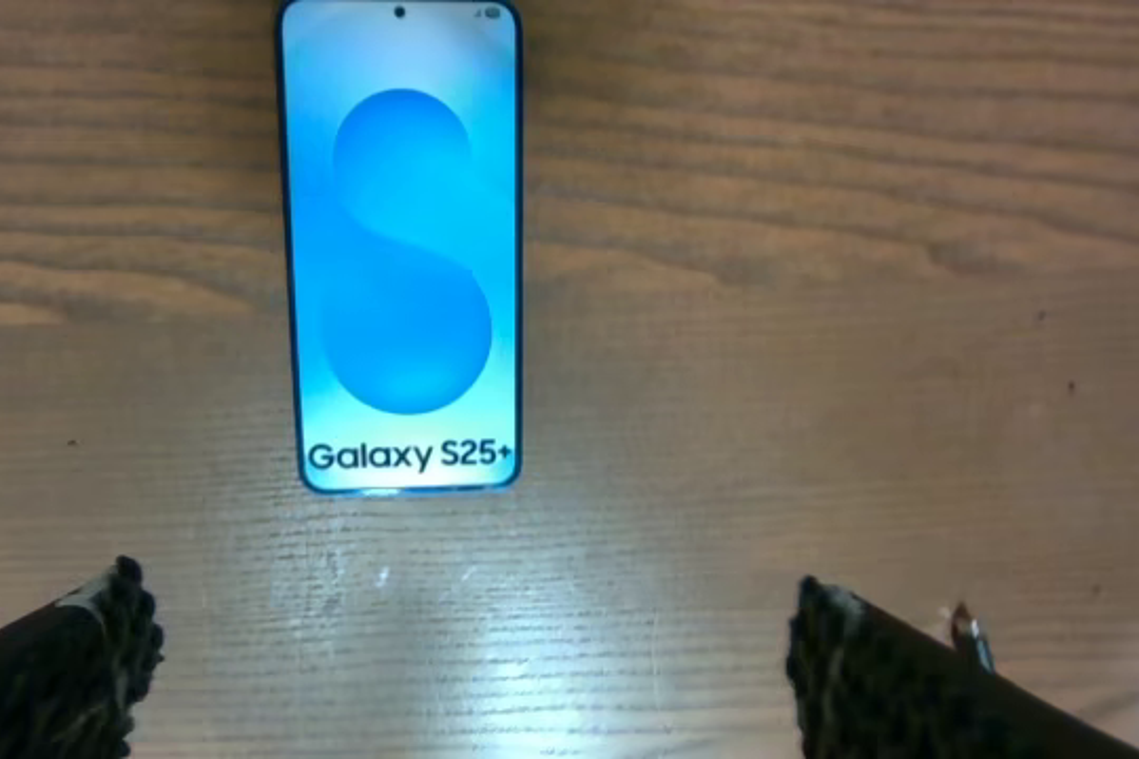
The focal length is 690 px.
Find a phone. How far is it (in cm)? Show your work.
Position in the image: (399, 72)
Edges: (287, 246), (519, 246)
Apparent size = 519 - 287 = 232 px
Actual size: about 7.4 cm
Depth = focal length * actual size / apparent size = 690 * 7.4 / 232 = 22.0 cm
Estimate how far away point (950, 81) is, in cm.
23.6
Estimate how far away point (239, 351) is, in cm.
22.8
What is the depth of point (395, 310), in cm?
22.2
